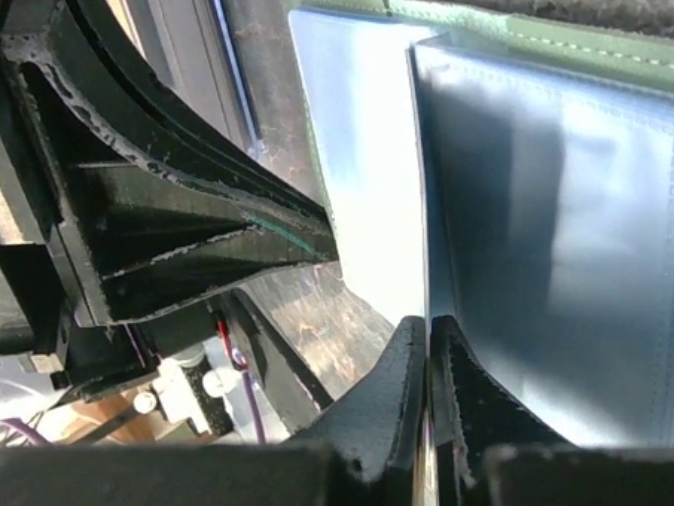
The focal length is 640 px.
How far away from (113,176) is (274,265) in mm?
62

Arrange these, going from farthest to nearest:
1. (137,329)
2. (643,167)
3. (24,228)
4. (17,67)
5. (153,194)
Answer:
(137,329), (153,194), (24,228), (17,67), (643,167)

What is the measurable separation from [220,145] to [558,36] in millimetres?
123

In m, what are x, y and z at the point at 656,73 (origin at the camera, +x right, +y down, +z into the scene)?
(0.045, -0.025, 0.085)

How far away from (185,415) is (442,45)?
156.2cm

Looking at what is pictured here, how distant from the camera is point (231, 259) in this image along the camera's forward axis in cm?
22.3

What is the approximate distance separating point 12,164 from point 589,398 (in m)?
0.13

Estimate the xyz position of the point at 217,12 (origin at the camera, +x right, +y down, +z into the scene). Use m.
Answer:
(-0.045, -0.093, 0.259)

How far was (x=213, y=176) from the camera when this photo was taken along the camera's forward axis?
191 millimetres

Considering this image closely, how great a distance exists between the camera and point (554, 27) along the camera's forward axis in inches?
3.91

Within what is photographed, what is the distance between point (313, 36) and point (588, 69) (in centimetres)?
8.8

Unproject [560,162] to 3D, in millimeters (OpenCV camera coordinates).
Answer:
(38, -15, 105)

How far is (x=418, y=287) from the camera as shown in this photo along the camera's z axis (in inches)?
6.75

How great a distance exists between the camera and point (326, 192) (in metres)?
0.20

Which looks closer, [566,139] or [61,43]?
[566,139]

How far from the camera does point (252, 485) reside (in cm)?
3.3

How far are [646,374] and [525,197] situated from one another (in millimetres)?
39

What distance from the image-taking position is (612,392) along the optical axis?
0.11 metres

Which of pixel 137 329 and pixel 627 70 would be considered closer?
pixel 627 70

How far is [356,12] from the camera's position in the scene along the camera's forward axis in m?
0.16

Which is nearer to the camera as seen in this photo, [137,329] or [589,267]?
[589,267]

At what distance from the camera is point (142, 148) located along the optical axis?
172 millimetres

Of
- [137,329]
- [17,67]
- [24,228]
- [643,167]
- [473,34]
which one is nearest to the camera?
[643,167]
